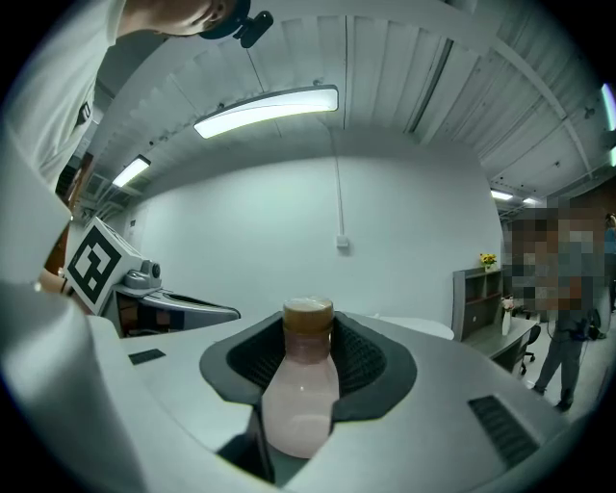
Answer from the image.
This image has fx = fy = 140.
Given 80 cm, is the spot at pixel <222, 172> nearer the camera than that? no
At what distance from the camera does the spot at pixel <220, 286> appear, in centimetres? 127.4 cm
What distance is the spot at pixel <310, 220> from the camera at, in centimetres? 123.5 cm
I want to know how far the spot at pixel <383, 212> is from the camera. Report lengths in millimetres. 1154 mm
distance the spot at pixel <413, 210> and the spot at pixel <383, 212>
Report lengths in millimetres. 292 mm
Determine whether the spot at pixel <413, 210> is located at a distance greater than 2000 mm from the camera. no
